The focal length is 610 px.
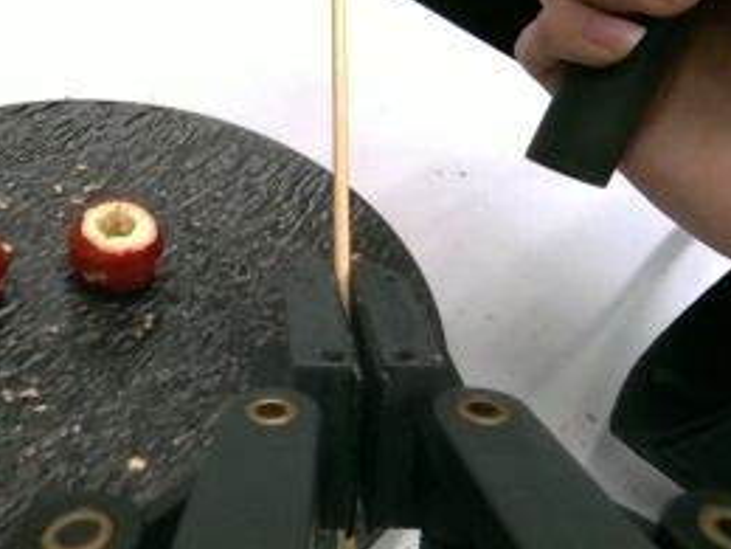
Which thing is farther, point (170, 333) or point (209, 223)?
point (209, 223)

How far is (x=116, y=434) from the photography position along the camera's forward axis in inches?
6.37

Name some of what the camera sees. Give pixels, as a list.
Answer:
- skewer [338, 111]

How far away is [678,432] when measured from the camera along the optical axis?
204 mm

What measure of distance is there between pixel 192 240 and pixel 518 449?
0.18 m

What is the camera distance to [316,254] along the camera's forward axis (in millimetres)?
239

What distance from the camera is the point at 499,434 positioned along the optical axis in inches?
2.72

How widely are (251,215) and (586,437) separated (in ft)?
0.50

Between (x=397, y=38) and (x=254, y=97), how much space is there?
0.17 metres

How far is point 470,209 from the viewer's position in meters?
0.32

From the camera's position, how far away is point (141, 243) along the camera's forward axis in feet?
0.63

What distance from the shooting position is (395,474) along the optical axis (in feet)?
0.26

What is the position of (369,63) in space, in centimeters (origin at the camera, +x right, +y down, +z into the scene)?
(0.1, -14.1, 41.4)

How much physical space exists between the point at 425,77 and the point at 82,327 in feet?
1.03

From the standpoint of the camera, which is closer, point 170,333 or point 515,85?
point 170,333

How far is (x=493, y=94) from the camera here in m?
0.44

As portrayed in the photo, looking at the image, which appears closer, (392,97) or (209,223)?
(209,223)

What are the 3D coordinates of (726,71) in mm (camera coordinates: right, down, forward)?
(92, -53, 173)
